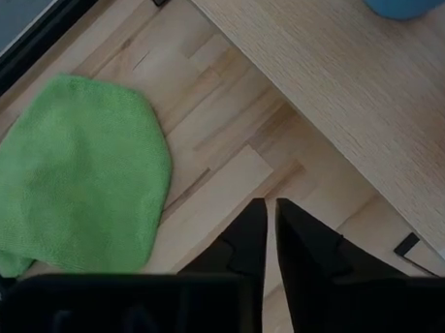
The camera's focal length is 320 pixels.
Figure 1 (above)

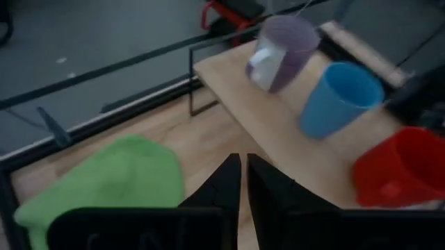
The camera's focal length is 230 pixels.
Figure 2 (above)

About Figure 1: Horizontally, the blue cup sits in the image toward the right.
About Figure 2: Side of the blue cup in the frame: right.
